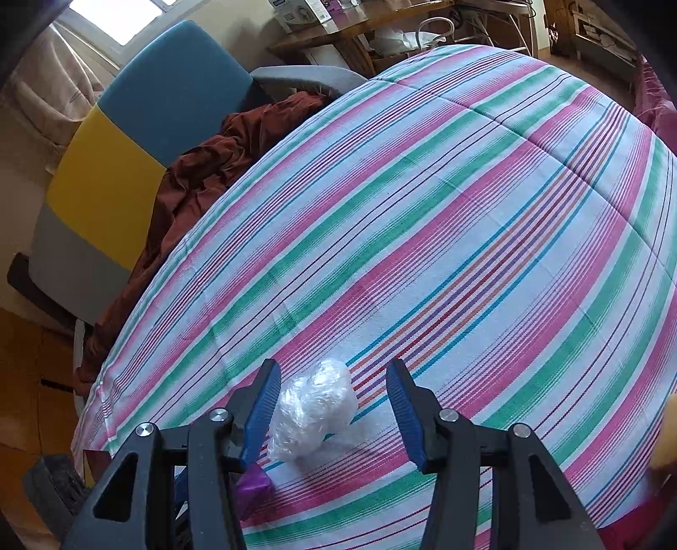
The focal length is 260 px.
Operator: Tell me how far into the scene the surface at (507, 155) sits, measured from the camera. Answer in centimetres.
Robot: 15.3 cm
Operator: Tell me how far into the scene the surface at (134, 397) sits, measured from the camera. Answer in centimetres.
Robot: 25.9 cm
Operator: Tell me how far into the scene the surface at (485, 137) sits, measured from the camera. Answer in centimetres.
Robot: 16.6 cm
